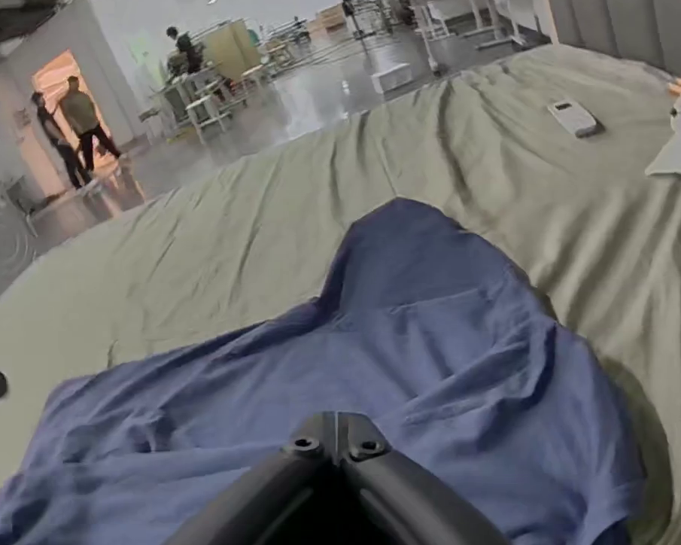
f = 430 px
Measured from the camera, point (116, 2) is 5854 millimetres away.
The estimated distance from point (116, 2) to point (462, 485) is 8455 millimetres.
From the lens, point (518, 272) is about 393 millimetres away.
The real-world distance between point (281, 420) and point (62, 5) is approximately 8450 millimetres.
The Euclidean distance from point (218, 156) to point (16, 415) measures 3568 millimetres.
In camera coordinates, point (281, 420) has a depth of 372 millimetres.
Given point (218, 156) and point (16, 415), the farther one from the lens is point (218, 156).
